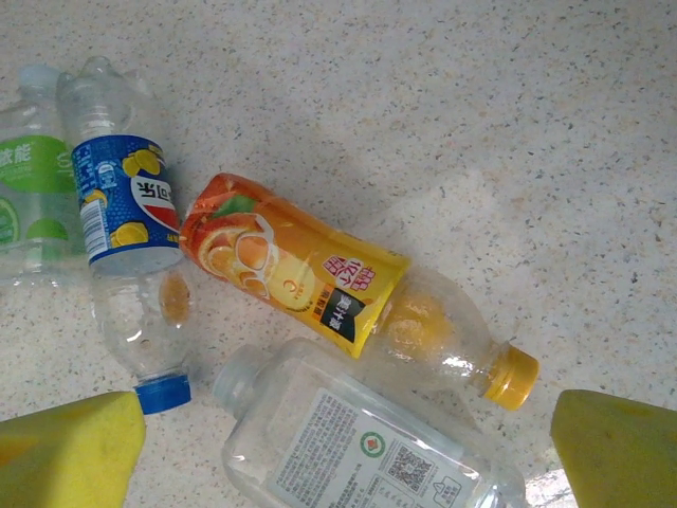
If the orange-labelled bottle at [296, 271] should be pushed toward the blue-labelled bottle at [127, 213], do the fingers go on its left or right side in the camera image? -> right
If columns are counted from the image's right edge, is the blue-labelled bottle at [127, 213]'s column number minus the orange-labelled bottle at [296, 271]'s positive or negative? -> positive
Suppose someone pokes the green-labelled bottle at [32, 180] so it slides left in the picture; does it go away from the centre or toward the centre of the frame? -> away from the centre
